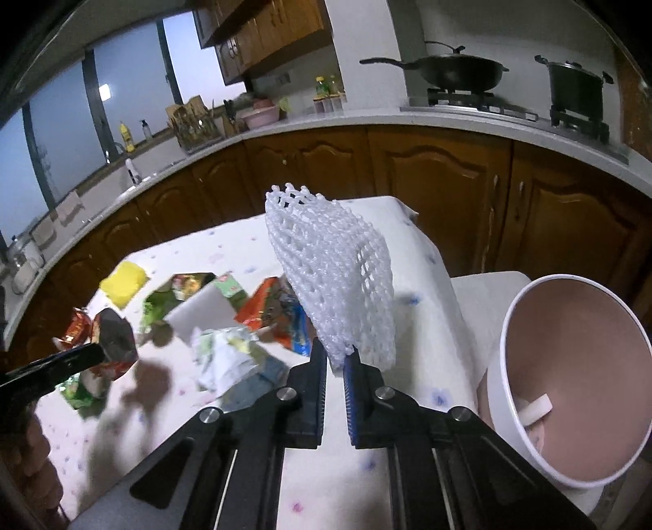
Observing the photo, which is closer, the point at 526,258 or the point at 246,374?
the point at 246,374

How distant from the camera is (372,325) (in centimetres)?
11.6

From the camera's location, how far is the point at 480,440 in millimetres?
51

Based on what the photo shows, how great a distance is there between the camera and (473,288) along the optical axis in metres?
0.480

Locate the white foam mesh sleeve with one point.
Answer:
[334, 269]

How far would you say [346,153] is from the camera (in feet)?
2.657

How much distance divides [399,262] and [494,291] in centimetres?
35.1

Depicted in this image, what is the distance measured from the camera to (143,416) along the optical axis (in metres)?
0.169

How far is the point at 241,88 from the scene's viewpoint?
1.564 m

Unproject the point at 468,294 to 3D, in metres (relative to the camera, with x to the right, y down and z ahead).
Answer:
(0.288, 0.030, 0.470)

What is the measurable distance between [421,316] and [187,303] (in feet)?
0.678

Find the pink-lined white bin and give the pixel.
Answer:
(571, 367)

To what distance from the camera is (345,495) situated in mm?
111

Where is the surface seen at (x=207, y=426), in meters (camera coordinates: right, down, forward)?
(-0.035, 0.042, 0.057)

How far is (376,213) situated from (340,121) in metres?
0.579

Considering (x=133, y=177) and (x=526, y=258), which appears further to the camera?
(x=133, y=177)

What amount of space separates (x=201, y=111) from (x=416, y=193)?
4.972 feet

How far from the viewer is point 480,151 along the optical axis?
0.482 m

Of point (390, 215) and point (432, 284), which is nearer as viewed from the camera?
point (432, 284)
